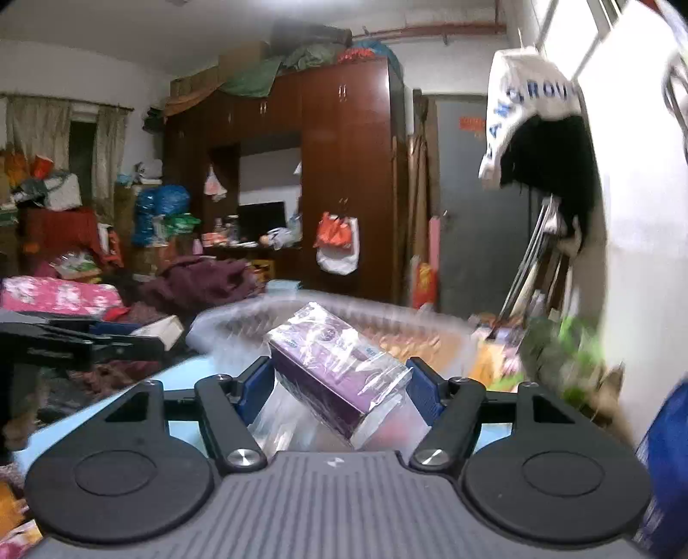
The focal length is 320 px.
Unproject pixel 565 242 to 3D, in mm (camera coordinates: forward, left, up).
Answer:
(1037, -892, 178)

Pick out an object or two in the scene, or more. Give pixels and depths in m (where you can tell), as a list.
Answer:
- white box (159, 329)
- blue table (181, 379): 0.437 m
- brown wardrobe (344, 181): 2.364 m

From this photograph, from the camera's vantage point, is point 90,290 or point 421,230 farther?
point 421,230

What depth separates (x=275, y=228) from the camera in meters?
2.837

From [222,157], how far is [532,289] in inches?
120.06

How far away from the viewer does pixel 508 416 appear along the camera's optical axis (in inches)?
3.10

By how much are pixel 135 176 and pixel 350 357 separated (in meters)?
3.876

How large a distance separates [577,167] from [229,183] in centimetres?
313.5

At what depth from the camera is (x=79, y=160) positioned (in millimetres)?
2431

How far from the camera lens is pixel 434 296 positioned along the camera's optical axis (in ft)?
8.166

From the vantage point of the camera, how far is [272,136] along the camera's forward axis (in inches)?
101.80

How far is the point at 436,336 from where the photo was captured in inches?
13.53

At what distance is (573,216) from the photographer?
0.941 m

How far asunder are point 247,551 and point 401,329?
0.349m

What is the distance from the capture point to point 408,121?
8.288ft

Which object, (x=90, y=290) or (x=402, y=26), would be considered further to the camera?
(x=402, y=26)

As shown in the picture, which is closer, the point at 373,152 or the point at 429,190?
the point at 373,152

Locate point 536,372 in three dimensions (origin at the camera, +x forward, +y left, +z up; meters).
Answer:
(0.775, -0.564, -0.246)
